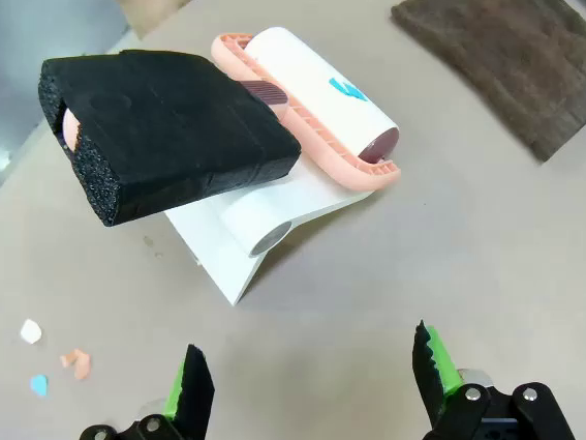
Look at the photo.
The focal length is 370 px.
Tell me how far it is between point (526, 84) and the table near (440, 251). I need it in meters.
Straight line: 0.143 meters.
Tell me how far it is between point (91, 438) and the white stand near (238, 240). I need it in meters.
Straight line: 0.100 meters.
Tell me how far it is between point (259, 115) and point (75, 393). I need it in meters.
Straight line: 0.264 meters.
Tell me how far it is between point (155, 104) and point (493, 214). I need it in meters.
Straight line: 0.214 meters.
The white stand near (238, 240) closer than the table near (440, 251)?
yep
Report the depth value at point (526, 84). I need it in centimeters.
Roughly 22.6 centimeters from the viewpoint.
